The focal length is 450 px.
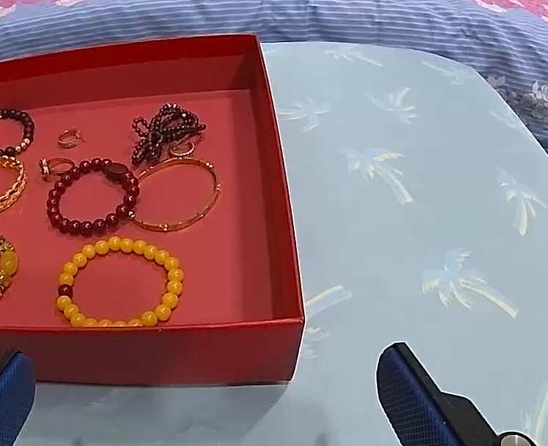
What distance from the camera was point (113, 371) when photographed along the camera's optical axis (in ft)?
0.56

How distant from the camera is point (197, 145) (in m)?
0.30

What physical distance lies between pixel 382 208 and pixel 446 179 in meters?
0.06

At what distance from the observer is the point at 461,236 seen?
25.1 cm

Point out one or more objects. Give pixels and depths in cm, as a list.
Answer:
- red tray [73, 362]: 16.4 cm

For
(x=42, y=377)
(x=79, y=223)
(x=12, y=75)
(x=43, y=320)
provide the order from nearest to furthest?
1. (x=42, y=377)
2. (x=43, y=320)
3. (x=79, y=223)
4. (x=12, y=75)

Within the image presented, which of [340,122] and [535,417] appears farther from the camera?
[340,122]

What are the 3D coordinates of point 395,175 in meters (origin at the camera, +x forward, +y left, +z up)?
(0.285, -0.078, 0.030)

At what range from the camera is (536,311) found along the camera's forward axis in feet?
0.71

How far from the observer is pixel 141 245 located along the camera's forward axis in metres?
0.23

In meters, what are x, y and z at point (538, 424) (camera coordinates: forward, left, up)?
(0.174, -0.128, -0.092)

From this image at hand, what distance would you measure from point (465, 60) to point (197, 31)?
0.954ft

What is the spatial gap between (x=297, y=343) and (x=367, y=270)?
81 millimetres

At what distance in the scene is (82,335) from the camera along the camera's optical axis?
150mm

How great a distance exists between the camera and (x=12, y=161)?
0.28 m

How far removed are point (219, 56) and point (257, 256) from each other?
0.17 meters

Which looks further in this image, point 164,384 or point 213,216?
point 213,216

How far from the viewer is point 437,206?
10.50 inches
